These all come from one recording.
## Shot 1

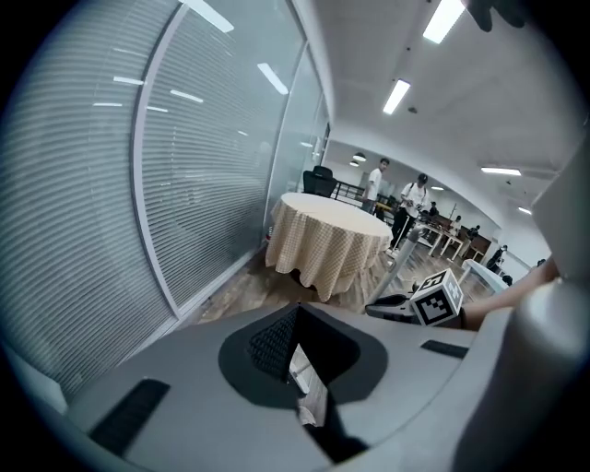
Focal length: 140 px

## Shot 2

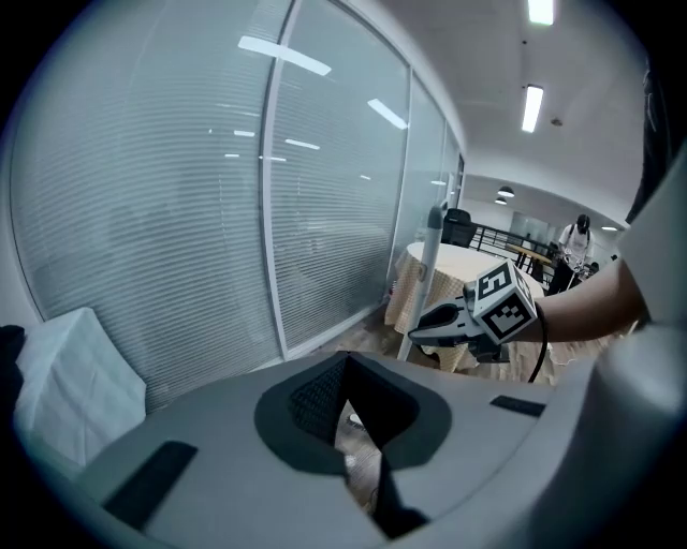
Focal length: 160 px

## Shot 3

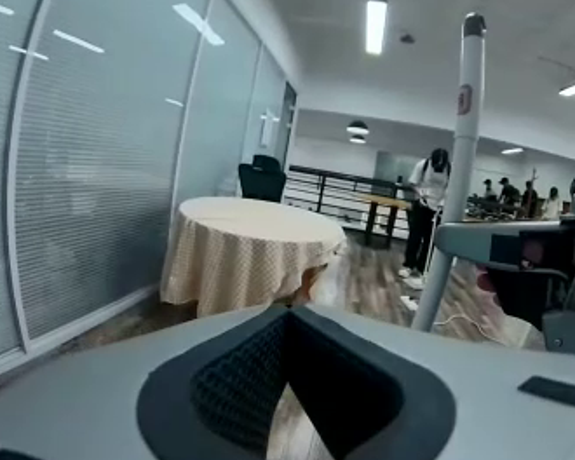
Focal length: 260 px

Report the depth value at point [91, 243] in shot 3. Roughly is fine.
Around 1222 millimetres.
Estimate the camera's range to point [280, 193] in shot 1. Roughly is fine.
Around 1667 millimetres.
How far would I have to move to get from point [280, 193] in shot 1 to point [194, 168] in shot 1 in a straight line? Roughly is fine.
Around 1178 millimetres.
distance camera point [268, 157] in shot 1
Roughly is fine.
Around 1123 millimetres.
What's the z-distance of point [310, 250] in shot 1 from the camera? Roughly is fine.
Around 870 millimetres.
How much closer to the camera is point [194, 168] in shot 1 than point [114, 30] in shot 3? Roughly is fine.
343 millimetres.
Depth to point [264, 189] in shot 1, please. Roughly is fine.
Around 1274 millimetres.
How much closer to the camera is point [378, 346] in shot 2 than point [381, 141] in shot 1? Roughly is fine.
1856 millimetres.
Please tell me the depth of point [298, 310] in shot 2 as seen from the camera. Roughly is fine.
Around 945 millimetres.
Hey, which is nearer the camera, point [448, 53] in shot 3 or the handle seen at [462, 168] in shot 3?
The handle seen at [462, 168] in shot 3.
